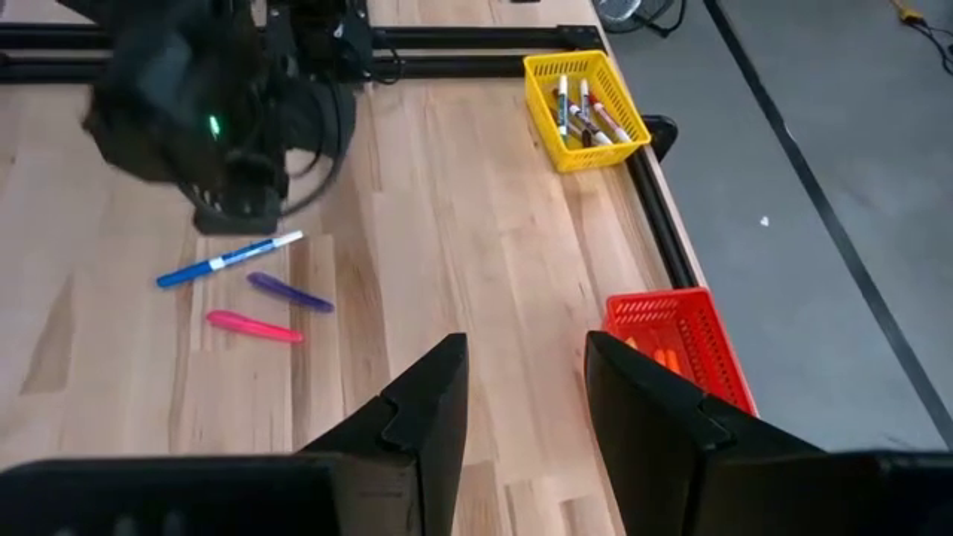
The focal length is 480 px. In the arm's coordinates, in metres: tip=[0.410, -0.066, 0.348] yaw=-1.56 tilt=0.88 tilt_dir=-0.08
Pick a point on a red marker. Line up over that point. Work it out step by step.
Red marker: pixel (230, 320)
Spot straight below the gripper: (450, 491)
Offset right in the image ≈ -0.211 m
Offset up in the image ≈ 0.137 m
Image right, in the arm's axes = (cos(yaw), sin(yaw)) = (cos(-1.56), sin(-1.56)) = (0.011, -1.000)
Image up, in the arm's axes = (-sin(yaw), cos(yaw)) = (1.000, 0.011)
Move = offset right · image right + offset up · image up = -0.211 · (0.011, -1.000) + 0.137 · (1.000, 0.011) = (0.135, 0.213) m
Goal = tip + move = (0.410, -0.066) + (0.135, 0.213) = (0.545, 0.147) m
Distance to move = √(0.135² + 0.213²) = 0.252 m
Lined up before moving (within 0.02 m)? 0.252 ≥ 0.02, so no
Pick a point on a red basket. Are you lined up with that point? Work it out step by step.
Red basket: pixel (670, 320)
Spot straight below the gripper: (450, 491)
Offset right in the image ≈ 0.226 m
Offset up in the image ≈ 0.168 m
Image right, in the arm's axes = (cos(yaw), sin(yaw)) = (cos(-1.56), sin(-1.56)) = (0.011, -1.000)
Image up, in the arm's axes = (-sin(yaw), cos(yaw)) = (1.000, 0.011)
Move = offset right · image right + offset up · image up = 0.226 · (0.011, -1.000) + 0.168 · (1.000, 0.011) = (0.170, -0.224) m
Goal = tip + move = (0.410, -0.066) + (0.170, -0.224) = (0.580, -0.290) m
Distance to move = √(0.170² + (-0.224)²) = 0.281 m
Lined up (within 0.02 m)? 0.281 ≥ 0.02, so no
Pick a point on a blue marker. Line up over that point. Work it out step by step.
Blue marker: pixel (259, 247)
Spot straight below the gripper: (450, 491)
Offset right in the image ≈ -0.202 m
Offset up in the image ≈ 0.217 m
Image right, in the arm's axes = (cos(yaw), sin(yaw)) = (cos(-1.56), sin(-1.56)) = (0.011, -1.000)
Image up, in the arm's axes = (-sin(yaw), cos(yaw)) = (1.000, 0.011)
Move = offset right · image right + offset up · image up = -0.202 · (0.011, -1.000) + 0.217 · (1.000, 0.011) = (0.215, 0.204) m
Goal = tip + move = (0.410, -0.066) + (0.215, 0.204) = (0.625, 0.138) m
Distance to move = √(0.215² + 0.204²) = 0.296 m
Lined up before moving (within 0.02 m)? 0.296 ≥ 0.02, so no
